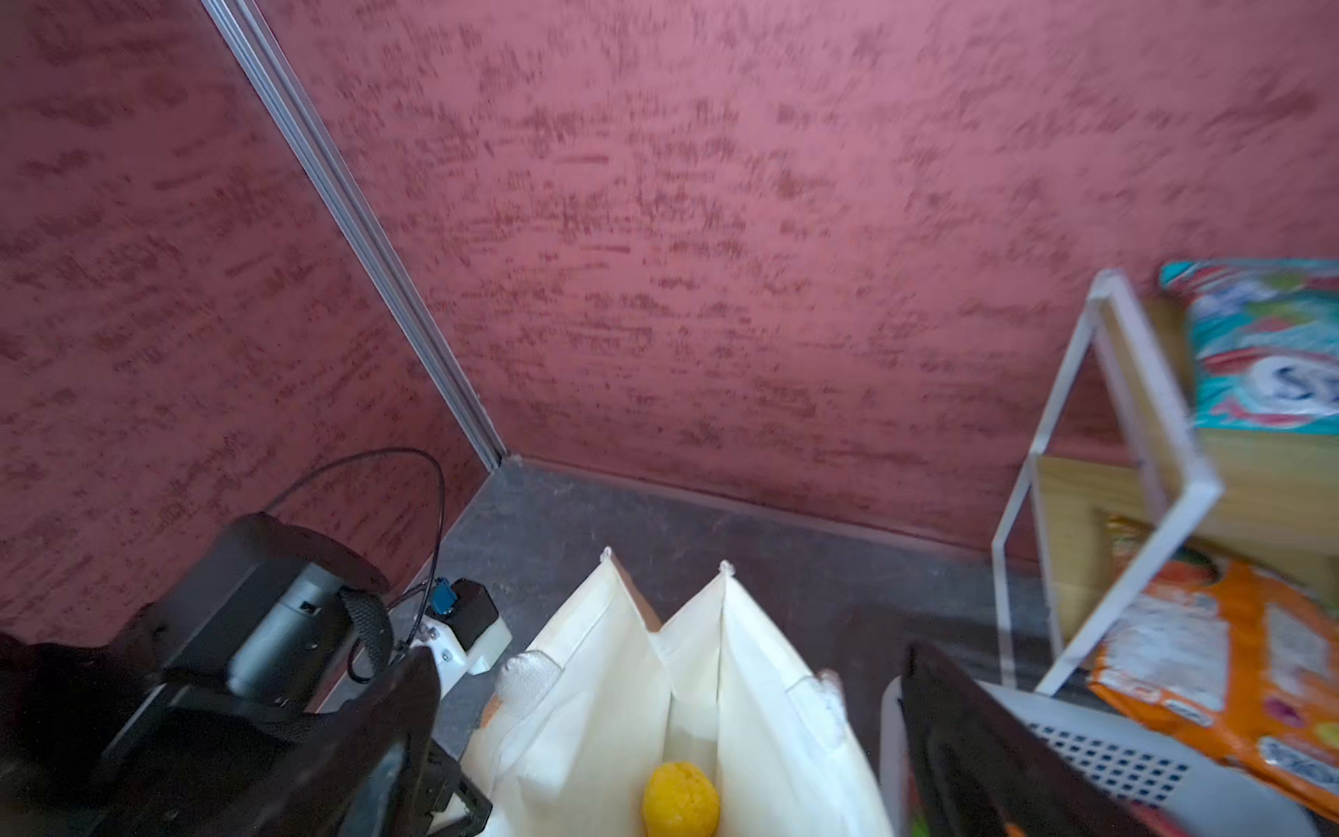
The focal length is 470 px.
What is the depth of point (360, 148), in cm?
55.4
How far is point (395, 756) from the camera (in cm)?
8.5
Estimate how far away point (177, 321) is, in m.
0.479
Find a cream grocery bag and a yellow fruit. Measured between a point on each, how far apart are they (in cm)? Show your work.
Cream grocery bag: pixel (625, 692), depth ~ 40.2 cm
Yellow fruit: pixel (681, 803), depth ~ 42.2 cm
Offset in the image plane ~ 11.6 cm
Depth offset = 42.2 - 40.2 = 2.0 cm
Distance = sqrt(offset in the image plane**2 + depth offset**2) = sqrt(11.6**2 + 2.0**2) = 11.8 cm
